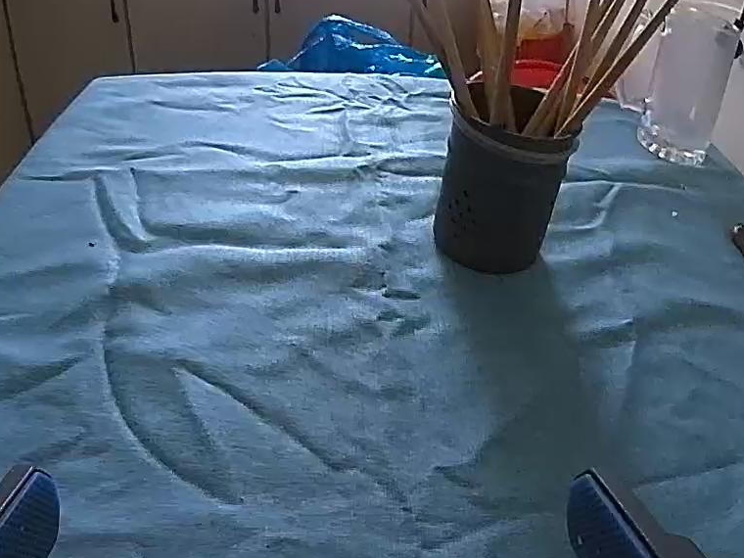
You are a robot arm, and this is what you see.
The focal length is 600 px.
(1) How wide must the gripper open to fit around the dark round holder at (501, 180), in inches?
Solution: Maybe 2.8 in.
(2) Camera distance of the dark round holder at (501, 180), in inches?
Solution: Its depth is about 13.1 in.
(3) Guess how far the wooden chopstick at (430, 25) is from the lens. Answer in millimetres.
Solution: I'd say 311 mm.
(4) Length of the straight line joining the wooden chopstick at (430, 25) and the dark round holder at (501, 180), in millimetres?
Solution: It comes to 98 mm.
